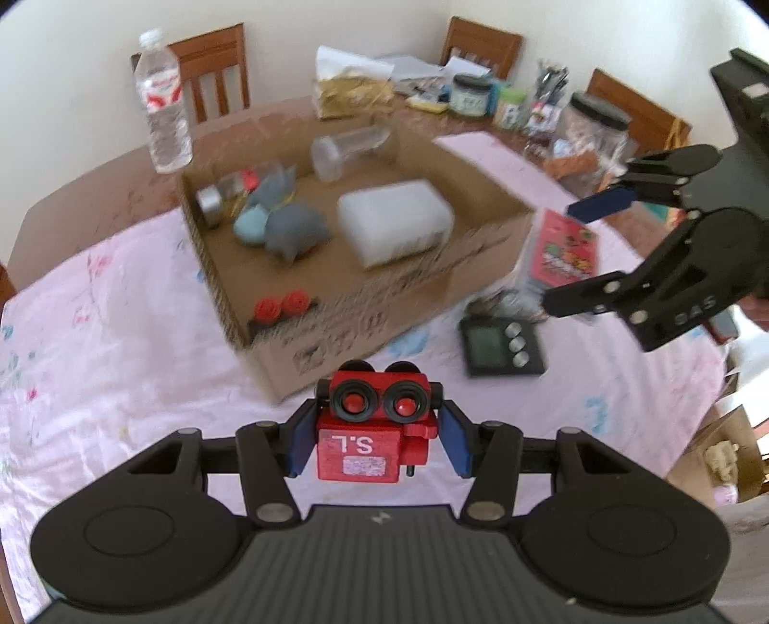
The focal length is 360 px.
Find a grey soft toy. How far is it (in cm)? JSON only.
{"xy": [294, 228], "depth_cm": 27.4}
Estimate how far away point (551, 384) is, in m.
0.260
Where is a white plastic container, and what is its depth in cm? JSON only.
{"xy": [390, 222], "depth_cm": 27.3}
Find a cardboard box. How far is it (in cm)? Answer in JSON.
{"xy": [364, 308], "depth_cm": 21.6}
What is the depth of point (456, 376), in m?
0.261
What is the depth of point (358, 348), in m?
0.247
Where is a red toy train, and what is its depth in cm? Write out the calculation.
Location: (378, 423)
Opposite edges: (317, 419), (437, 424)
Size in the image = sqrt((437 - 317)**2 + (424 - 419)**2) = 120 px
Real size ~ 4.6 cm
Depth = focal length * real size / size in the image = 360 * 4.6 / 120 = 13.8 cm
